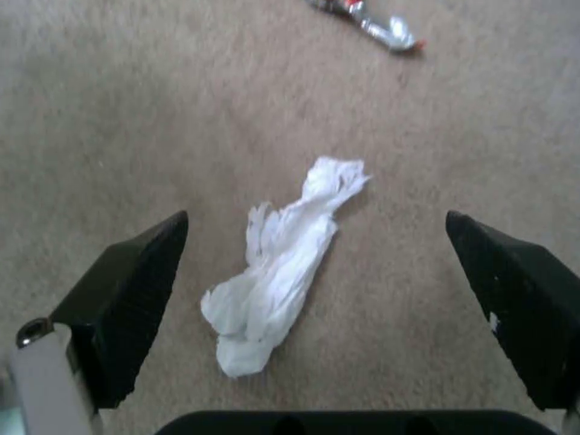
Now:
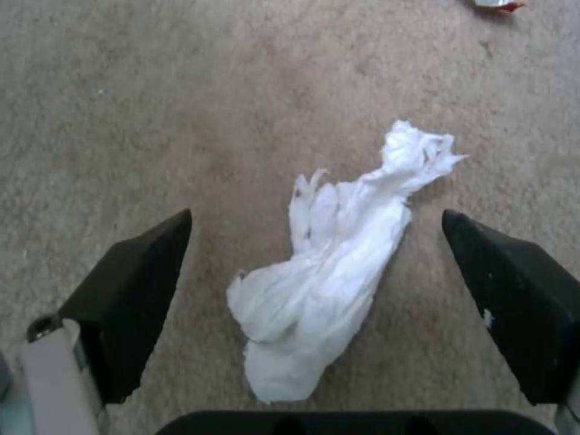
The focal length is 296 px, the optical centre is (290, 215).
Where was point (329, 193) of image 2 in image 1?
[274, 218]
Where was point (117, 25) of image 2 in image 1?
[109, 109]
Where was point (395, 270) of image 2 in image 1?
[328, 268]
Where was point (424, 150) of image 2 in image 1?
[340, 176]
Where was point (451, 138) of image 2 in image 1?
[362, 163]
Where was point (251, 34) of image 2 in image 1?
[212, 100]
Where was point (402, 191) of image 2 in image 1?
[327, 209]
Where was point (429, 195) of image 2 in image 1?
[355, 207]
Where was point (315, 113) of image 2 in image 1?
[264, 156]
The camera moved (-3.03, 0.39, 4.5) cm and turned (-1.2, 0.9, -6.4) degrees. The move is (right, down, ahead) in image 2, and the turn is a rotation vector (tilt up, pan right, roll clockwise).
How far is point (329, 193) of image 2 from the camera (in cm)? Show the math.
Match in image 1: (274, 218)
Lens distortion: small
Corrected for the turn = (274, 218) rotated by (1.2, -0.9, 6.4) degrees = (269, 210)
Disparity in x = 269 - 329 = -60 px
Pixels from centre = 269 - 290 = -21 px
Depth = (focal length * move right - pixels from centre * move ahead) / disparity = (296 * (-3.03) - (-21) * 4.5) / (-60) = (-896.88 - (-94.5)) / (-60) = -802.38 / (-60) = 13.4 cm
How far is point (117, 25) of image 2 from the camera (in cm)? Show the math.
Match in image 1: (109, 109)
Lens distortion: small, but non-square pixels can throw off triangulation
Depth ~ 16.9 cm
